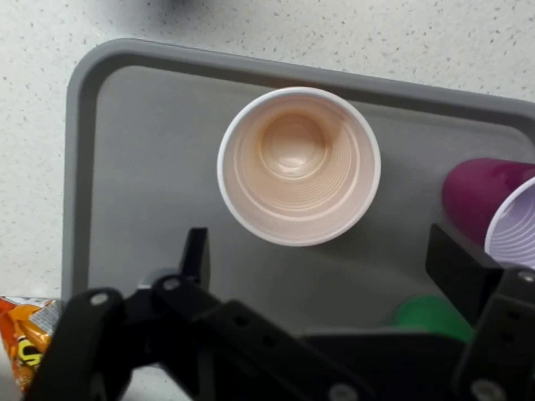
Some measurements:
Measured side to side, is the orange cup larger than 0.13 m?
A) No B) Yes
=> A
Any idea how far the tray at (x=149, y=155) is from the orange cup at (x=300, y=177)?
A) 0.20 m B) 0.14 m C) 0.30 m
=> B
